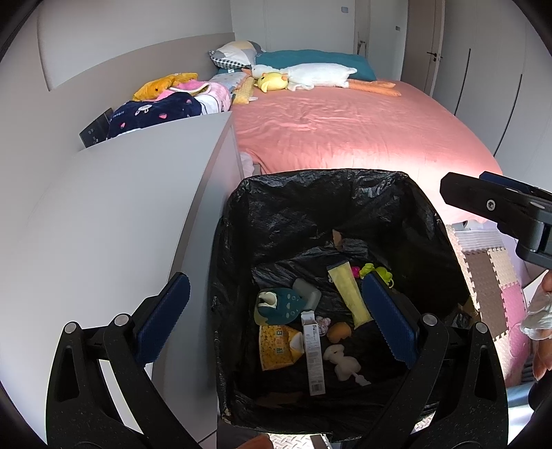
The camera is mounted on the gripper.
The white carton seen at 312,352 is at a depth of 321mm.
By my estimate, the long yellow packet seen at 348,294 is 381mm from the camera.
Between the black bag seen at 311,193 and the pink sheet seen at 345,131, the one more in the foreground is the black bag.
As the crow flies, the pink sheet seen at 345,131 to the black bag seen at 311,193 is 635mm.
How much farther the teal toy seen at 282,305 is than the white cabinet seen at 114,207 from the camera: 174mm.
The camera is separated from the yellow wrapper seen at 276,345 by 346mm.
